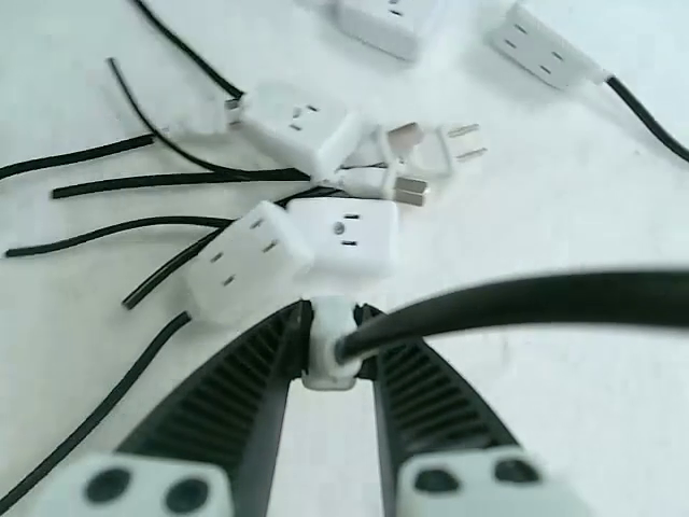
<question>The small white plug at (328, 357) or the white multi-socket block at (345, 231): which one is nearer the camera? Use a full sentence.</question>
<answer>The nearer to the camera, of the small white plug at (328, 357) and the white multi-socket block at (345, 231), is the small white plug.</answer>
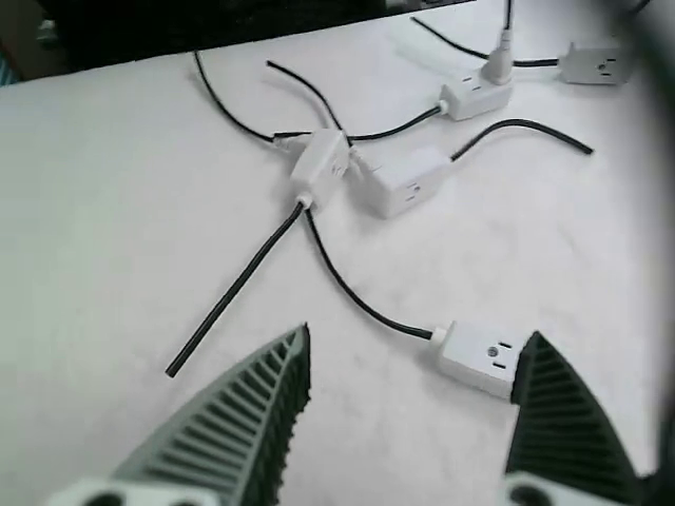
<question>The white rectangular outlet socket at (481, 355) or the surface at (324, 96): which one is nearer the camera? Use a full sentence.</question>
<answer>The nearer to the camera, of the white rectangular outlet socket at (481, 355) and the surface at (324, 96), is the white rectangular outlet socket at (481, 355).</answer>
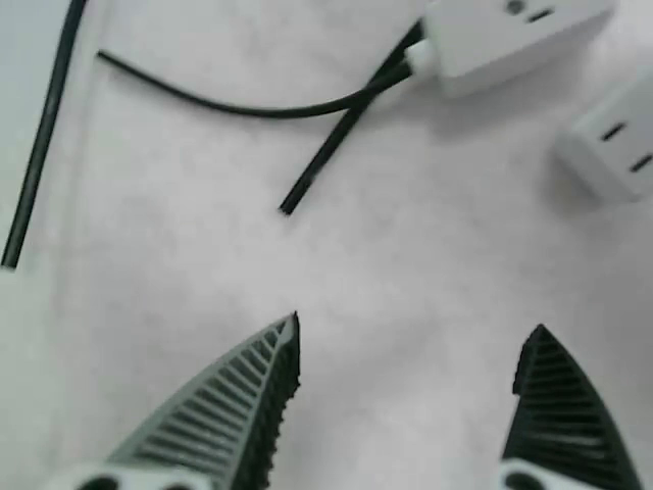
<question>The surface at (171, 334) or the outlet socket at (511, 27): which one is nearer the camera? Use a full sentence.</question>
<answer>The nearer to the camera, of the surface at (171, 334) and the outlet socket at (511, 27), is the outlet socket at (511, 27).</answer>
